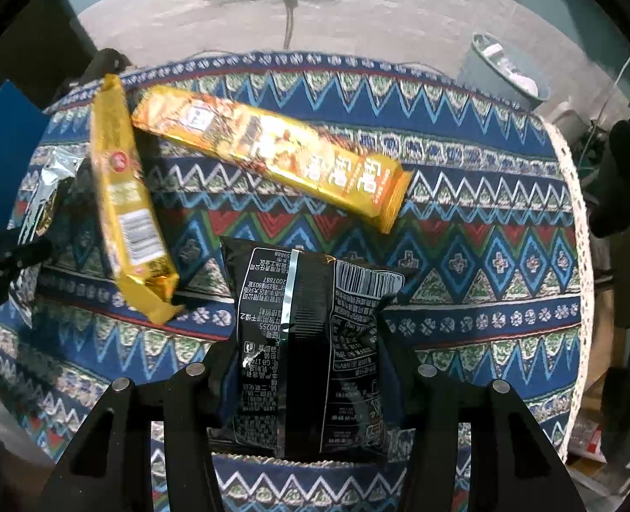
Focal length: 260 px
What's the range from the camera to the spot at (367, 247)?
about 17 cm
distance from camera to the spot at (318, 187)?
about 14 cm
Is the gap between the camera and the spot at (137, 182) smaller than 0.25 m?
yes
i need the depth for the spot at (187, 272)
about 16 cm
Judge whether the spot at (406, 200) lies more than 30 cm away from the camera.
no
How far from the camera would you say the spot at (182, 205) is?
about 17 cm
